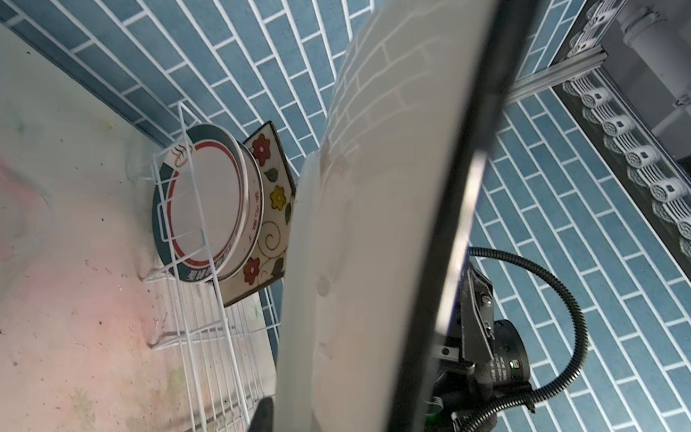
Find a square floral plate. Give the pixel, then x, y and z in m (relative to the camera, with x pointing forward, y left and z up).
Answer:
(270, 198), at (0.500, 0.111, 0.022)

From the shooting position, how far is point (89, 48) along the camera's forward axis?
1.363 ft

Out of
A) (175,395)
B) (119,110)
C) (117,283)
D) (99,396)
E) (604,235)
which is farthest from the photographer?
(604,235)

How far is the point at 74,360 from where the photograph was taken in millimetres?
305

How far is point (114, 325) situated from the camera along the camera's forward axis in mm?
365

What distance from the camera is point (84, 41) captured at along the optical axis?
0.404 metres

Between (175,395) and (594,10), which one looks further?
(594,10)

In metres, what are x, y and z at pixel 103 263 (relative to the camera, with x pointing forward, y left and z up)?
(0.375, 0.275, -0.051)

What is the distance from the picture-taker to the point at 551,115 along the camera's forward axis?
88.4cm

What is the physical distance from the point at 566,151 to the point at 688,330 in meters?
0.375

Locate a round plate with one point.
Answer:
[204,209]

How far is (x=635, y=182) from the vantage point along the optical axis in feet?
2.736

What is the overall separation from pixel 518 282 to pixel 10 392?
846 mm

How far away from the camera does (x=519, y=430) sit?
762 mm

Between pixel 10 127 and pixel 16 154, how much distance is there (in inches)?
1.02

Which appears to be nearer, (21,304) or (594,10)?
(21,304)

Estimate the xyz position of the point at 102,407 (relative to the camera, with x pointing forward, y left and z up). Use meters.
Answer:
(0.321, 0.233, -0.170)

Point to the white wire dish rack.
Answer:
(210, 354)

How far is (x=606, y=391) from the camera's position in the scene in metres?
0.761

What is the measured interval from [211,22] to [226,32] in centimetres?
2.6
